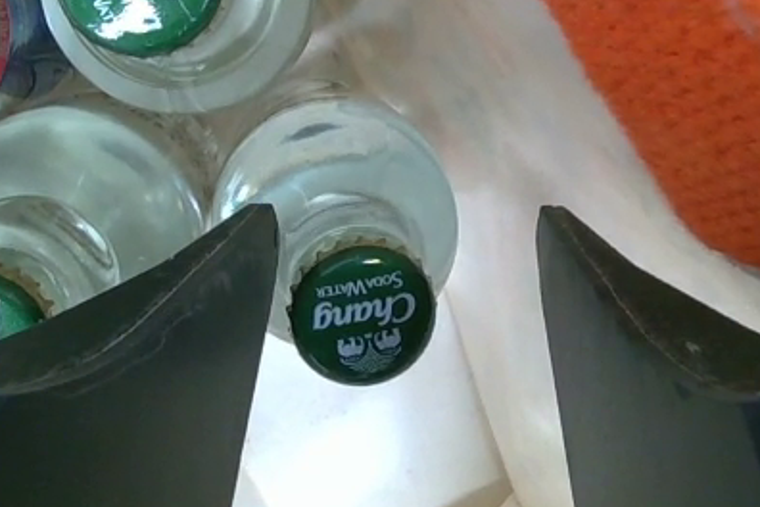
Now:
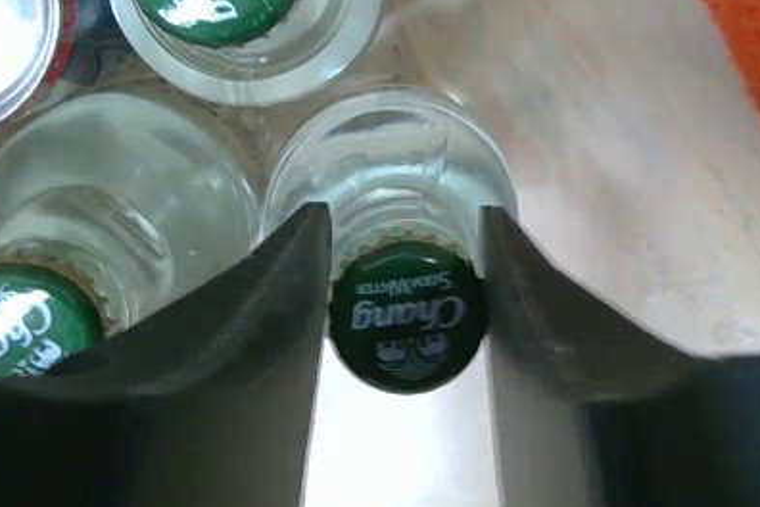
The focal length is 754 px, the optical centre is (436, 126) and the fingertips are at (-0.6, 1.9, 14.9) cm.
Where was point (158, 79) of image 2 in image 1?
[100, 92]
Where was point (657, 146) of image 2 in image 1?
[566, 136]
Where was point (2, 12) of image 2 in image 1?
out of view
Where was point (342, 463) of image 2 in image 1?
[297, 462]
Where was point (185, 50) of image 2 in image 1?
[118, 61]
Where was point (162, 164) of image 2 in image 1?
[106, 173]
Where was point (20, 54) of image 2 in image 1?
out of view
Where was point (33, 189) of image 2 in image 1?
out of view
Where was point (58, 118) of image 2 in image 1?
[2, 131]
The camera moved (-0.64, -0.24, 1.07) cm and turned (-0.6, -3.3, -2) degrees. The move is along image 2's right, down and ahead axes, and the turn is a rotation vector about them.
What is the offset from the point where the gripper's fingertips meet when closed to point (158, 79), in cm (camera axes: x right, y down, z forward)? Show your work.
Same point in image 1: (100, 92)
Lens distortion: small
Corrected for the turn = (100, 92) rotated by (0.6, 3.3, 2) degrees = (152, 74)
Parallax in x = 152 - 158 = -6 px, too small to triangulate
Estimated depth ~ 19.1 cm
Right of the camera = (x - centre x) * depth / focal length = (158 - 436) * 19.1 / 754 = -7.0 cm
Down from the camera = (y - centre y) * depth / focal length = (79 - 126) * 19.1 / 754 = -1.2 cm
From the fingertips = (right, down, depth) - fingertips = (-7.0, -1.2, 19.1) - (-0.6, 1.9, 14.9) = (-6.4, -3.1, 4.2) cm
Would closing now pinch that exact spot? no
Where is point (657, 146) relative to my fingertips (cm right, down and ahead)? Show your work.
Same point in image 1: (566, 136)
Lens distortion: small
Corrected for the turn = (566, 136) rotated by (0.6, 3.3, 2) degrees = (611, 134)
Parallax in x = 611 - 657 = -46 px
Pixels from centre = 611 - 436 = 175 px
Depth = (focal length * move right - pixels from centre * move ahead) / parallax = (754 * (-0.64) - 175 * 1.07) / (-46) = (-482.56 - 187.25) / (-46) = -669.81 / (-46) = 14.6 cm
Right of the camera = (x - centre x) * depth / focal length = (657 - 436) * 14.6 / 754 = 4.3 cm
Down from the camera = (y - centre y) * depth / focal length = (146 - 126) * 14.6 / 754 = 0.4 cm
From the fingertips = (right, down, depth) - fingertips = (4.3, 0.4, 14.6) - (-0.6, 1.9, 14.9) = (4.9, -1.5, -0.3) cm
Would closing now pinch that exact spot? maybe
